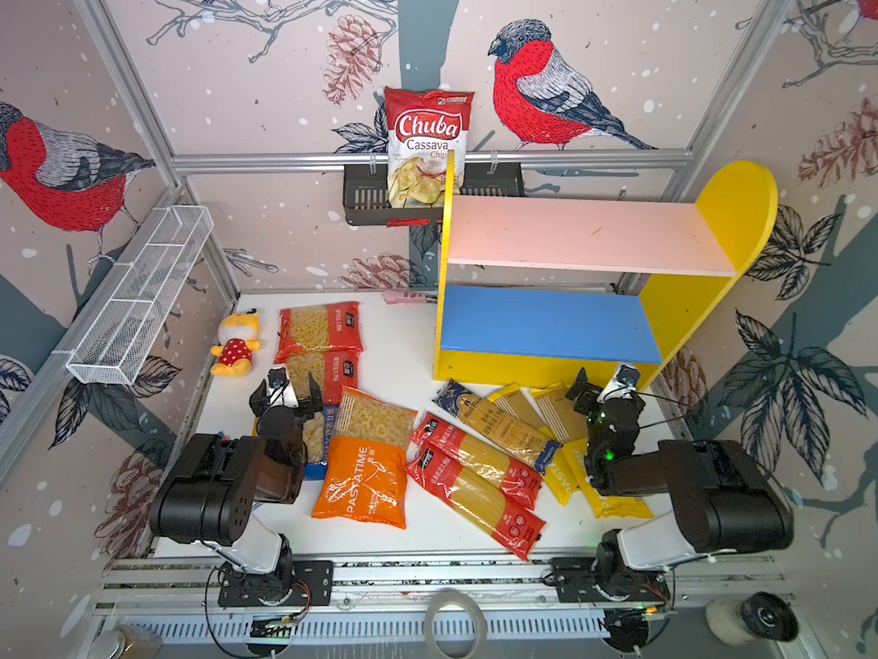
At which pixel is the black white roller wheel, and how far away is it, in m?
(760, 613), 0.622 m
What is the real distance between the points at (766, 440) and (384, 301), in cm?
90.6
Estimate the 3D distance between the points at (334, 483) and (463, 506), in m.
0.26
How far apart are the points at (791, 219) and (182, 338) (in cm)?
129.3
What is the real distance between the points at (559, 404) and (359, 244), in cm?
67.2
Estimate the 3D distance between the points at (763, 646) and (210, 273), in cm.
144.4
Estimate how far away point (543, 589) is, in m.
0.74
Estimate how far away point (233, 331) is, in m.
1.05
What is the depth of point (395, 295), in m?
1.19
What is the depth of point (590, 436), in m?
0.77
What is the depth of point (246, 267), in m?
1.22
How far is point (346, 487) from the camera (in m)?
0.80
